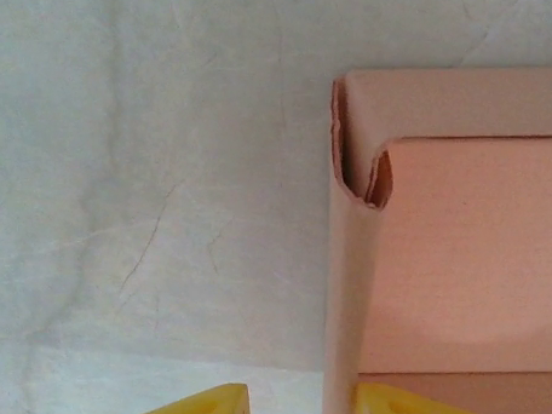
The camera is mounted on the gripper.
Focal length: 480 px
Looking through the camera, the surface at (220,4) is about 0.090 m away.
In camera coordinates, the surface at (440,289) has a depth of 0.125 m.
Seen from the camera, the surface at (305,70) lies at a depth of 0.097 m.
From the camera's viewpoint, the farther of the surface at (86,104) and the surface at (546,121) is the surface at (86,104).
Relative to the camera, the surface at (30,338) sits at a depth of 0.151 m.
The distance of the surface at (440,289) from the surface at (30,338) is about 0.126 m.
